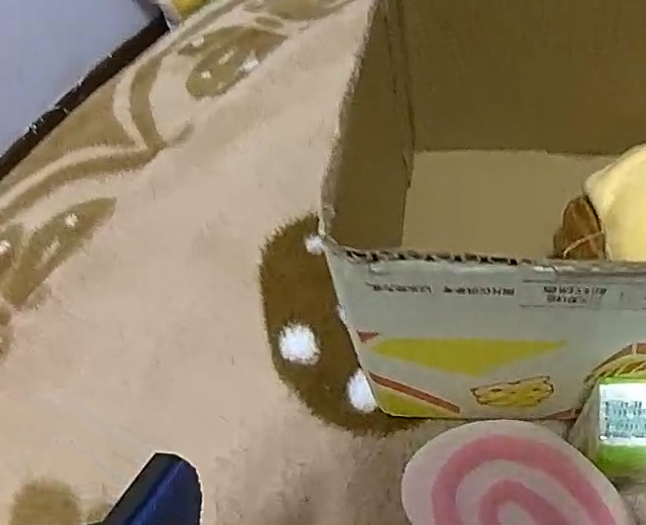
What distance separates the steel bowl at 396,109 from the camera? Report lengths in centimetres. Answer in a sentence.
This photo doesn't show any steel bowl.
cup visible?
Nope.
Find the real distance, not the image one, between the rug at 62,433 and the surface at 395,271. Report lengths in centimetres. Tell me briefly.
Roughly 19.1cm in a straight line.
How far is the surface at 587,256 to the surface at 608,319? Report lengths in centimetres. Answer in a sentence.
The distance is about 7.6cm.
